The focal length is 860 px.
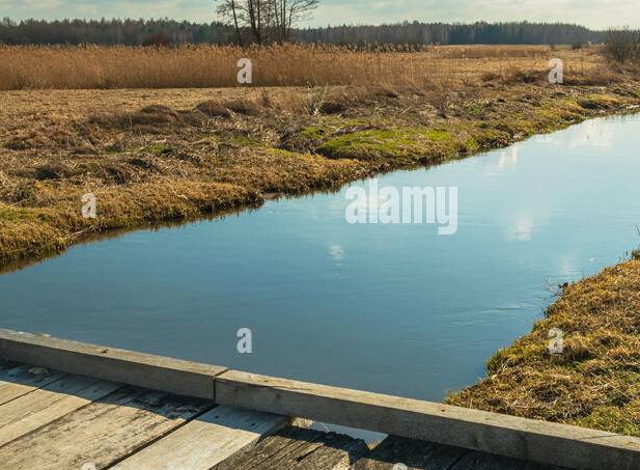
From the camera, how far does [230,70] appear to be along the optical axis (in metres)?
35.0

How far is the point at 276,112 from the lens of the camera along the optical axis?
79.9ft

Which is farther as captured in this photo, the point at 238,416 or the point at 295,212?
the point at 295,212

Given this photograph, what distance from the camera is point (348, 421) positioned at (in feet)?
13.6

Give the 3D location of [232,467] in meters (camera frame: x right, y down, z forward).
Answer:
(-0.38, 1.02, 3.81)

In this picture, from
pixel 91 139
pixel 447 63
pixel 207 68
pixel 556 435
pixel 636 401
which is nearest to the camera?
pixel 556 435

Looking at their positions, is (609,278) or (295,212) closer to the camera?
(609,278)

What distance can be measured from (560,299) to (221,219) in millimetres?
6892

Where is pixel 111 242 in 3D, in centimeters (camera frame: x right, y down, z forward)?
(-296, 11, 1275)

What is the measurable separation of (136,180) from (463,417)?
12903mm

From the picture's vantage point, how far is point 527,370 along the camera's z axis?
6642 mm

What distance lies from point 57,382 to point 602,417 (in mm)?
3318

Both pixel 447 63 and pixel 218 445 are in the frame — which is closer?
pixel 218 445

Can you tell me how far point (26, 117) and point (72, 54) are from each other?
46.8ft

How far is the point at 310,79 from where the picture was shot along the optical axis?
3314 centimetres

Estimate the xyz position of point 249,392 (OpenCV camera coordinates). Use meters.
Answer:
(-0.35, 0.80, 4.39)

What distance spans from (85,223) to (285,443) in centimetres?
987

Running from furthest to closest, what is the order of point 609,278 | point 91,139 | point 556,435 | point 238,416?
point 91,139 > point 609,278 > point 238,416 > point 556,435

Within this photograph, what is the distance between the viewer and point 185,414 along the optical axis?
4.39m

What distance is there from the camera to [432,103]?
2812 cm

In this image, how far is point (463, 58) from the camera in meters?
77.0

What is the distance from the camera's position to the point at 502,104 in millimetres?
30063

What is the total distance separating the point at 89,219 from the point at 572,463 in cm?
1086
